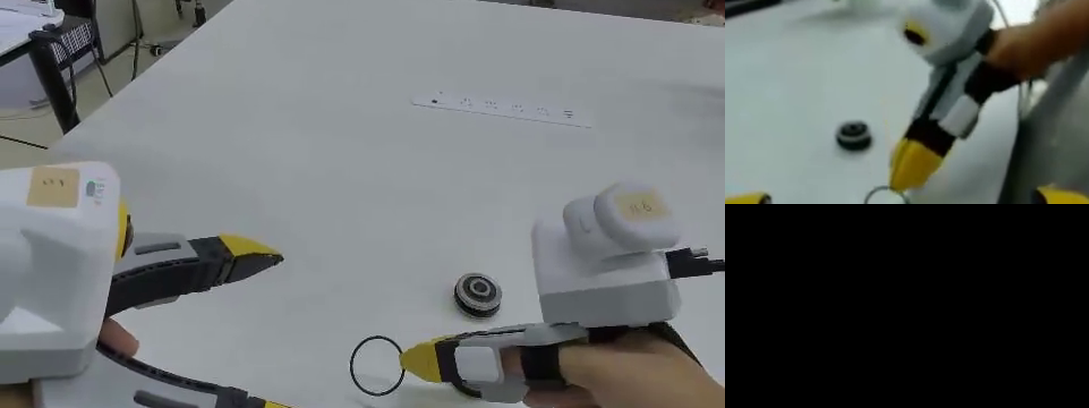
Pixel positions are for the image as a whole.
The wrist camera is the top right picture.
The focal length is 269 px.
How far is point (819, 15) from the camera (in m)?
0.989
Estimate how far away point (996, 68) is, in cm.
22.6
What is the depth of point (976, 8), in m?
0.218
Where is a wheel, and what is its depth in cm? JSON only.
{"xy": [852, 135], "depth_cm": 30.5}
